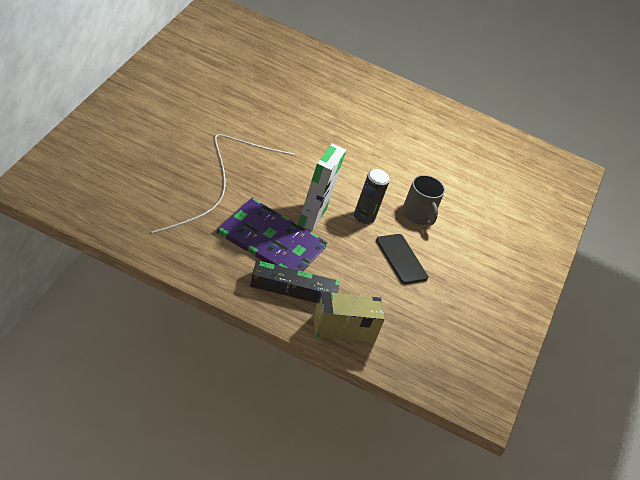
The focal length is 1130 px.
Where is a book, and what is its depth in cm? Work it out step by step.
Pixel: (271, 236)
Edges: (233, 214), (312, 261)
Size in the image = √((312 − 233)² + (261 − 214)²) = 92 px
Physical size ≈ 21.3 cm
Distance = focal length × physical size ÷ size in the image = 1130 × 21.3 ÷ 92 = 261.6 cm
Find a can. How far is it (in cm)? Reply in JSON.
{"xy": [371, 196], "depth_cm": 260.5}
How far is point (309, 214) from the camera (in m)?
2.58
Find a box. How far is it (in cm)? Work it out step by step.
Pixel: (291, 282)
Edges: (252, 273), (327, 291)
Size in the image = √((327 − 252)² + (291 − 273)²) = 77 px
Physical size ≈ 16.5 cm
Distance = focal length × physical size ÷ size in the image = 1130 × 16.5 ÷ 77 = 242.1 cm
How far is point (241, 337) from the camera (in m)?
3.15
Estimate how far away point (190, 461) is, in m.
2.82
